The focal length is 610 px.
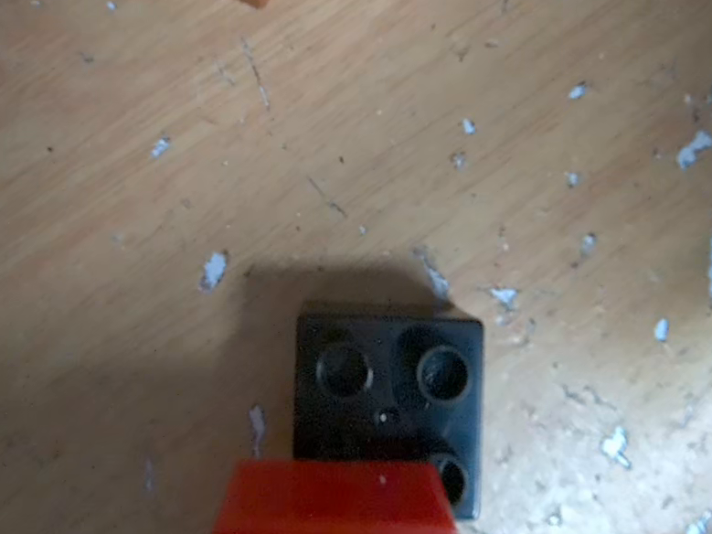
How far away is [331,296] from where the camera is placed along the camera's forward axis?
12.0 centimetres

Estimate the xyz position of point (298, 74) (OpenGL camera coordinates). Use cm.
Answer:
(-1.1, 3.5, -11.7)

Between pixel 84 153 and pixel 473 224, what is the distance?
0.08 meters

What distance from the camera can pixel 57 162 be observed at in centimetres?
11.4

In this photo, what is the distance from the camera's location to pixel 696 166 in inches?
4.91

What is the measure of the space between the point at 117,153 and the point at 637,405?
0.11 meters

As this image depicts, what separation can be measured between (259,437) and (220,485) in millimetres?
11

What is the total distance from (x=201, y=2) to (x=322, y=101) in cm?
3.0

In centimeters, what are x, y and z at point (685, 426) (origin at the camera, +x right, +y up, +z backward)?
(6.4, -2.9, -12.8)

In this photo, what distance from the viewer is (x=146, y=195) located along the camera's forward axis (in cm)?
11.6

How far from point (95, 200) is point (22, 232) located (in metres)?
0.01

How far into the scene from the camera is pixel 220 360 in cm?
12.0

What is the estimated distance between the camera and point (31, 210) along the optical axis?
4.51 inches

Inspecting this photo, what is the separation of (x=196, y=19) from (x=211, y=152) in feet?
0.08

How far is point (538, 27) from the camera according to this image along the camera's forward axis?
0.12 m

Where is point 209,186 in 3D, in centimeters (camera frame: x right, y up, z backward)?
(-2.8, 1.5, -11.7)

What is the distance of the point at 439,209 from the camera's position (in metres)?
0.12

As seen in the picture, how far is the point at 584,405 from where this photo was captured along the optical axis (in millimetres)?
126
